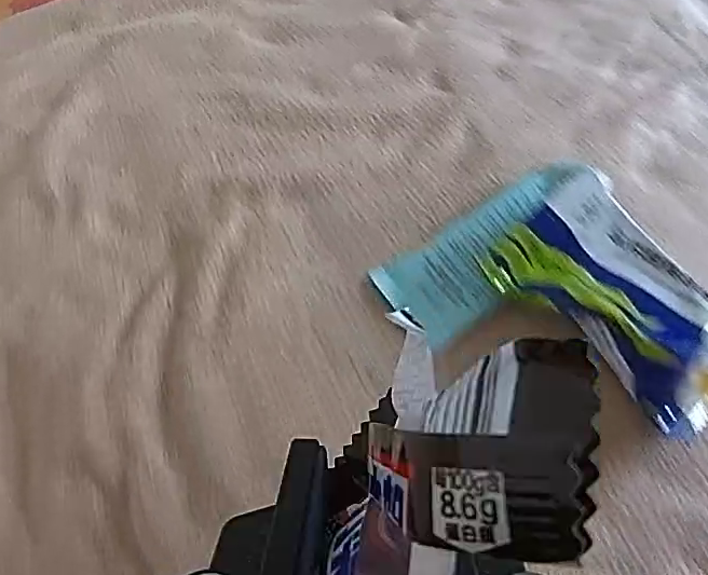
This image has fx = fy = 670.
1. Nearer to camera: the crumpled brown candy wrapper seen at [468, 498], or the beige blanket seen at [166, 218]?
crumpled brown candy wrapper
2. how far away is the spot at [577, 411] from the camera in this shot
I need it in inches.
3.6
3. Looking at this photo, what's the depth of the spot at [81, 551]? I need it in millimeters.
179
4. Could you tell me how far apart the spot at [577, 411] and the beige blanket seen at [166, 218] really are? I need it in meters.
0.195
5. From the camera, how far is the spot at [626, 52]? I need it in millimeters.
335
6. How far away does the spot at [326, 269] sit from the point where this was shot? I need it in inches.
9.5
